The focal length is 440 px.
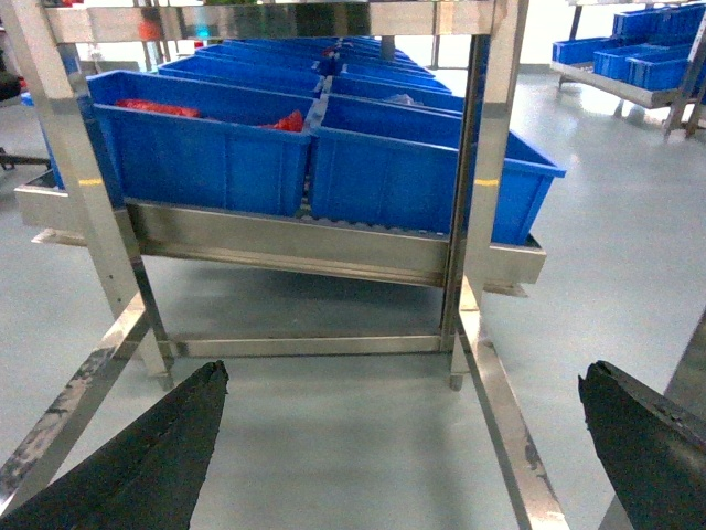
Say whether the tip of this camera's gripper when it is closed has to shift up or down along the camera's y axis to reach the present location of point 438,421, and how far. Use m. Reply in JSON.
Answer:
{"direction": "down", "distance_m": 0.244}

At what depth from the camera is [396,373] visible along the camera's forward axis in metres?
0.908

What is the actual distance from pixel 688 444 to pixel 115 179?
0.762m

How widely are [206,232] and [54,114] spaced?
28.8 centimetres

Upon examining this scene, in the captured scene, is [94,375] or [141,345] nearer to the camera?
[94,375]

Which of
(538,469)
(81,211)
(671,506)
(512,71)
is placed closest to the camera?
(671,506)

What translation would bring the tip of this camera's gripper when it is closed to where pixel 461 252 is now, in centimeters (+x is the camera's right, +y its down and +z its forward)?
(15.7, -6.0, 61.9)

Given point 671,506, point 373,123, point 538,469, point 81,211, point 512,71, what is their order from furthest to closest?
1. point 373,123
2. point 81,211
3. point 512,71
4. point 538,469
5. point 671,506

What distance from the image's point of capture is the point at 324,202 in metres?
0.842

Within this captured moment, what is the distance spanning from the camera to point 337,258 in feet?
2.763

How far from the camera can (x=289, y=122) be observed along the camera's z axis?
100.0 centimetres

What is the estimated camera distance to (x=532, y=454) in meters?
0.496

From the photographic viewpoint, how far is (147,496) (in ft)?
0.240

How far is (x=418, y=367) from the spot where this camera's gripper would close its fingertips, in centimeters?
84.8

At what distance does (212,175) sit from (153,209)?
11.8 centimetres

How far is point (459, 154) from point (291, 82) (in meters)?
0.885

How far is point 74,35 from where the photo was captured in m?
0.521

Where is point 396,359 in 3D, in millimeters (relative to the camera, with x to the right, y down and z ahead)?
(79, 181, 943)

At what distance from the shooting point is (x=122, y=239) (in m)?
0.696

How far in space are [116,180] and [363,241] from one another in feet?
1.368

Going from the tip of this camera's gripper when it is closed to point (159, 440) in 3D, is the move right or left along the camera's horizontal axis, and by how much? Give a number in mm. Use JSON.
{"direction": "left", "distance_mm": 44}

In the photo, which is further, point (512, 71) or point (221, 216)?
point (221, 216)

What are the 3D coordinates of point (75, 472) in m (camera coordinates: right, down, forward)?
(-0.044, 0.030, 0.068)

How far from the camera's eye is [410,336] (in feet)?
2.947

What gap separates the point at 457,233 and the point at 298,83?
91.2 centimetres

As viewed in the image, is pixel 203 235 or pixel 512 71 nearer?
pixel 512 71

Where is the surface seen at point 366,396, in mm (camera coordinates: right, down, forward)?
(14, 236, 854)
